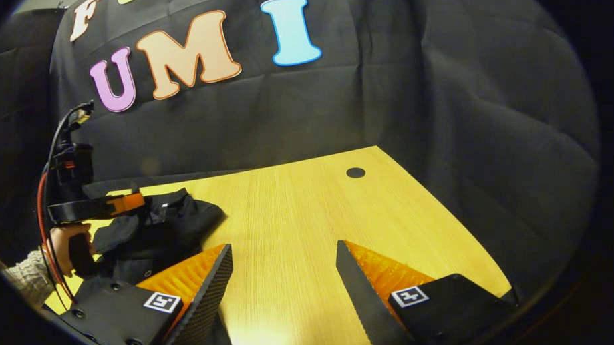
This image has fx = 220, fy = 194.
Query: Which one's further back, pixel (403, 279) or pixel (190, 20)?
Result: Pixel (190, 20)
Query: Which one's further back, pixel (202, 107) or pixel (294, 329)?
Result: Pixel (202, 107)
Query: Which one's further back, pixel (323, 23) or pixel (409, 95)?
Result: Pixel (409, 95)
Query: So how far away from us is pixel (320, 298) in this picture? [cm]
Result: 27.9 cm
